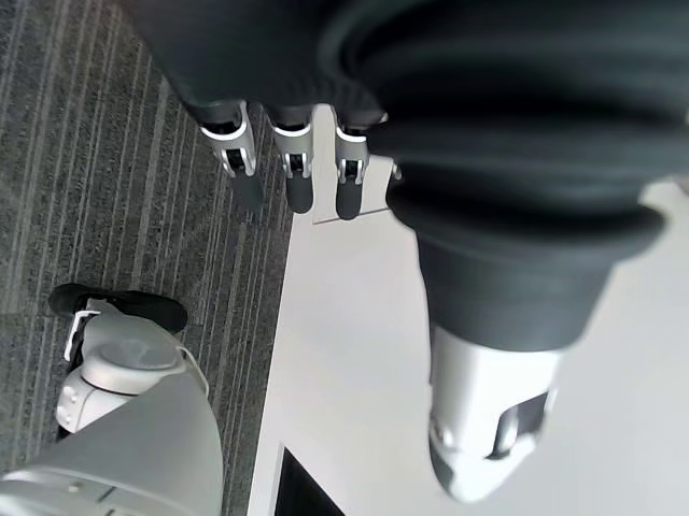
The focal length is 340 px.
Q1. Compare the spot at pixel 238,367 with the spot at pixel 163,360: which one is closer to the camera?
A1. spot at pixel 163,360

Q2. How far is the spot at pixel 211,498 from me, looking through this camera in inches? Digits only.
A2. 7.3

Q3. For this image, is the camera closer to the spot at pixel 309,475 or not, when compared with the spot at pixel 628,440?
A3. no

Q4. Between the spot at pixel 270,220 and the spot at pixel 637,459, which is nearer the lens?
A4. spot at pixel 637,459

